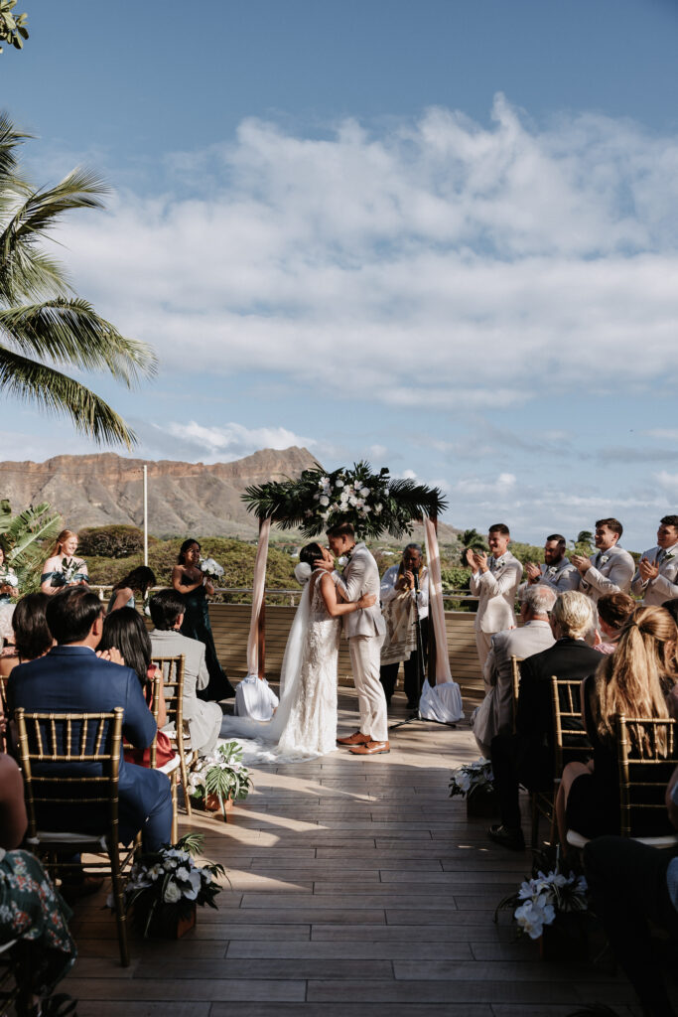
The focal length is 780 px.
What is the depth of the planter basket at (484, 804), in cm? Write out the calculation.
Opposite edges: (465, 804), (497, 804)
True size ~ 19.1 cm
Size in the image = 497 - 465 = 32 px
Distance from the camera = focal length * true size / size in the image = 780 * 19.1 / 32 = 465.6 cm
